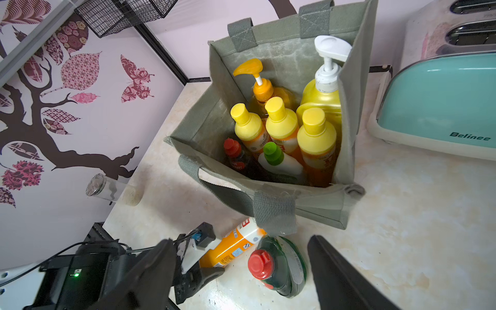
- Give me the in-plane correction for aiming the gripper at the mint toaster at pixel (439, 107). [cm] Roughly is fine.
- Right: 31 cm; up: 2 cm.
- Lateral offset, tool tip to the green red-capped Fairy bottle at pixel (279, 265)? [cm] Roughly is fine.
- Right: 5 cm.
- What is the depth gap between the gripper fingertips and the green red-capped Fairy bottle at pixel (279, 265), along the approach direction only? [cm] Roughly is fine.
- ~9 cm.
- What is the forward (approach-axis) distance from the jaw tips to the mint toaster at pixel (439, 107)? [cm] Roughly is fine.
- ~22 cm.
